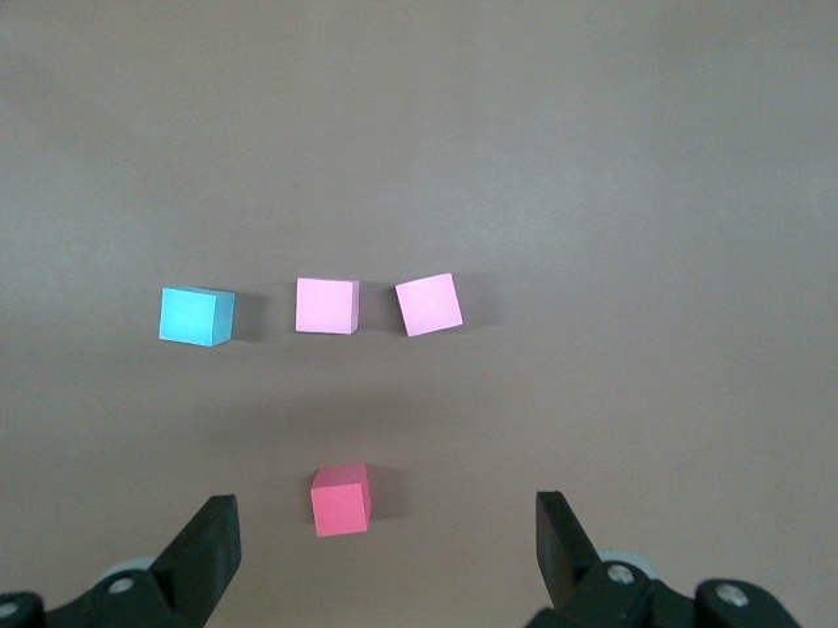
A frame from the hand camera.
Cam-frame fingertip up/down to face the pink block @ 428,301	Up.
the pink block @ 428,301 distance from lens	0.56 m.
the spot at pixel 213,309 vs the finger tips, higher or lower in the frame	Higher.
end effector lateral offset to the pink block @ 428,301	Right 0.02 m.
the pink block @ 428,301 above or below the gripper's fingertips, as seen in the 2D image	Above.
